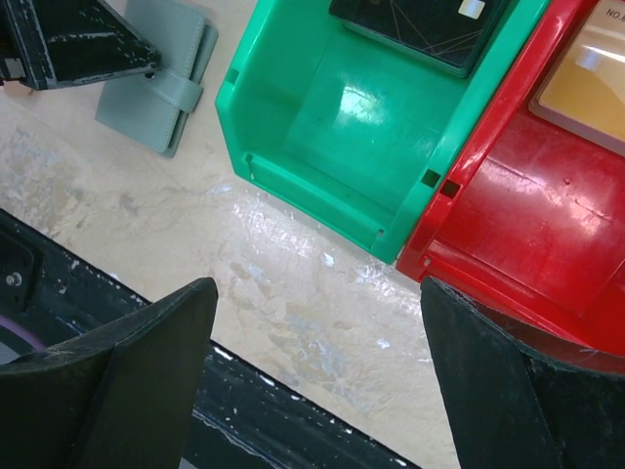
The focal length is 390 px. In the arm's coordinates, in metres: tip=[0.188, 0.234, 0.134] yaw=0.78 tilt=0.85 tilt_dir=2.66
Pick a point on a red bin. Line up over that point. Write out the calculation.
Red bin: at (521, 227)
Where the gripper would land: (366, 259)
Gap right in the image ≈ 0.089 m
Gap up in the image ≈ 0.019 m
Image right, in the arm's axes = (cos(yaw), sin(yaw)) = (cos(0.78), sin(0.78)) = (0.711, 0.703)
Image up, in the arm's axes = (-sin(yaw), cos(yaw)) = (-0.703, 0.711)
Move = gap right * image right + gap up * image up = 0.089 * (0.711, 0.703) + 0.019 * (-0.703, 0.711) = (0.050, 0.076) m
Target = tip + move = (0.188, 0.234) + (0.050, 0.076) = (0.238, 0.310) m
Length of the move = sqrt(0.050^2 + 0.076^2) = 0.091 m
Already lined up (within 0.02 m)? 0.091 >= 0.02, so no
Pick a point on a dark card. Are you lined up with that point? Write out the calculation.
Dark card: at (447, 31)
Where the gripper would land: (366, 259)
Gap right in the image ≈ 0.045 m
Gap up in the image ≈ 0.125 m
Image right, in the arm's axes = (cos(yaw), sin(yaw)) = (cos(0.78), sin(0.78)) = (0.711, 0.703)
Image up, in the arm's axes = (-sin(yaw), cos(yaw)) = (-0.703, 0.711)
Move = gap right * image right + gap up * image up = 0.045 * (0.711, 0.703) + 0.125 * (-0.703, 0.711) = (-0.056, 0.121) m
Target = tip + move = (0.188, 0.234) + (-0.056, 0.121) = (0.132, 0.355) m
Length of the move = sqrt((-0.056)^2 + 0.121^2) = 0.133 m
Lined up (within 0.02 m)? 0.133 >= 0.02, so no
